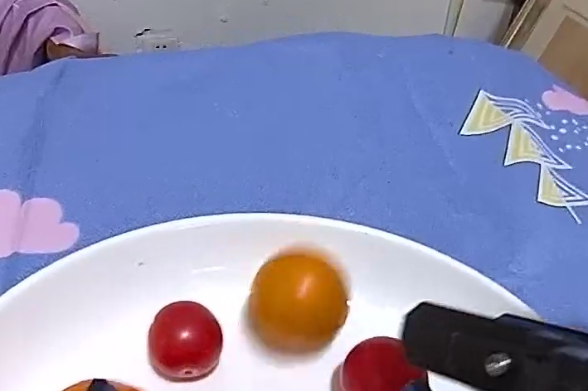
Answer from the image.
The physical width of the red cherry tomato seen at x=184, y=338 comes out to 2.6 cm.
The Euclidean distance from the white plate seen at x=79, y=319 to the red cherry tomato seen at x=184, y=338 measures 4.0 cm.
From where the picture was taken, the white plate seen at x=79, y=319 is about 17.6 cm away.
